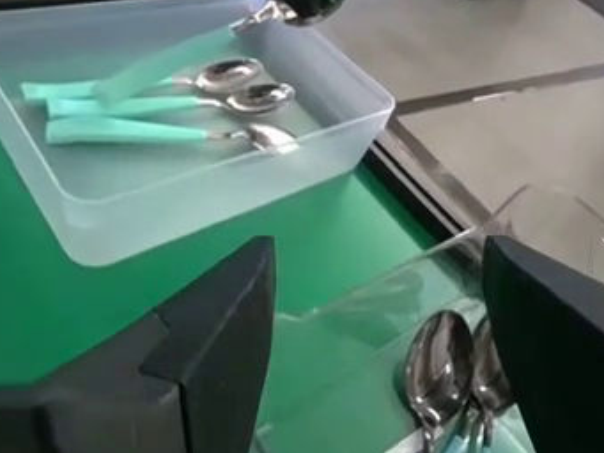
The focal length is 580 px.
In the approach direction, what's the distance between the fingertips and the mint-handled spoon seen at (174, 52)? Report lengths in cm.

38.2 cm.

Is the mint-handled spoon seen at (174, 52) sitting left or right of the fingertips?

Left.

